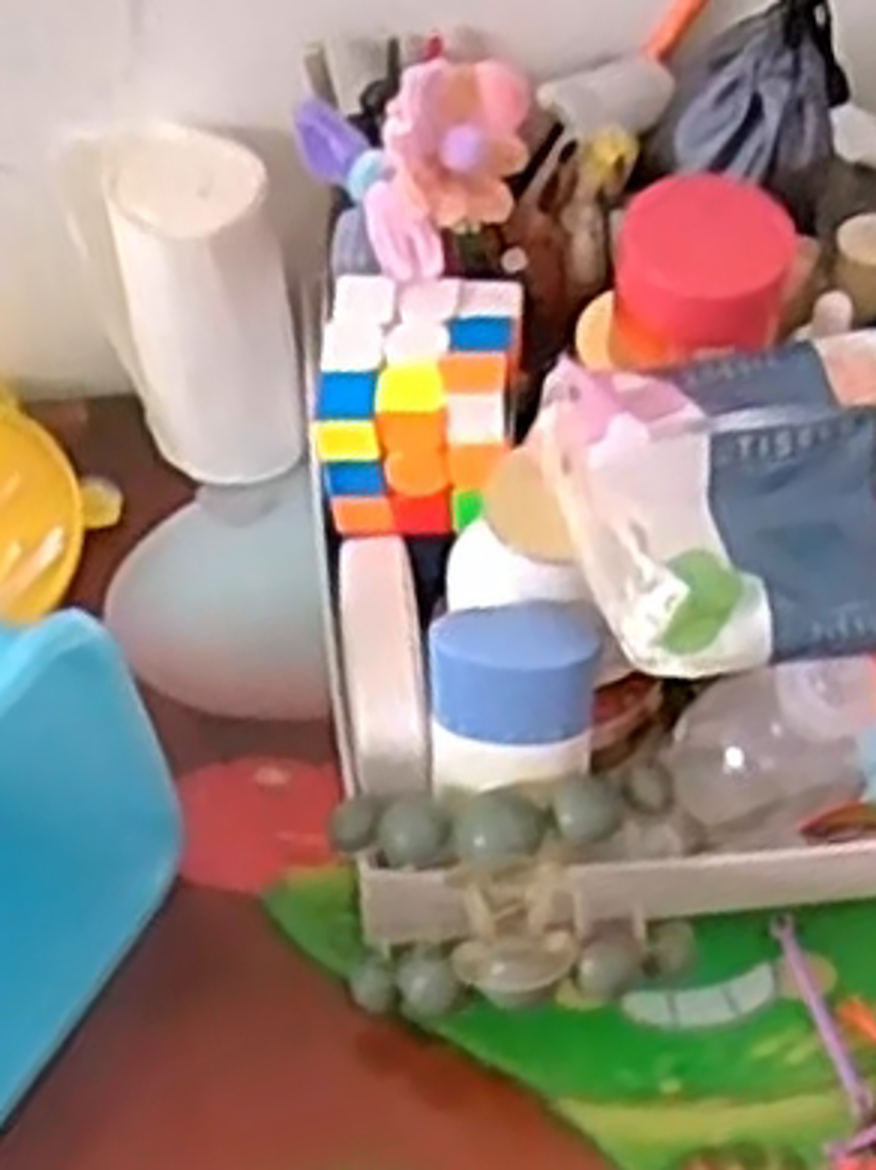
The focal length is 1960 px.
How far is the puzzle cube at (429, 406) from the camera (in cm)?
59.1
